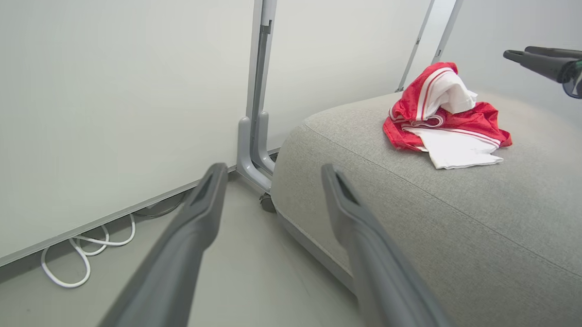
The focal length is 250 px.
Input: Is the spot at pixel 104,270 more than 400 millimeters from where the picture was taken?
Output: yes
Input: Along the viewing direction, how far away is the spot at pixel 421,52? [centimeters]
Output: 137.6 centimeters
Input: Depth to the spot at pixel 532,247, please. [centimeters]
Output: 30.2 centimeters
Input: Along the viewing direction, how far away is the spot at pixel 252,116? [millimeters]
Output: 757 millimeters
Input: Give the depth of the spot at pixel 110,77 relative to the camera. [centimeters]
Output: 43.9 centimeters
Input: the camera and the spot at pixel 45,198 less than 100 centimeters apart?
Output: yes
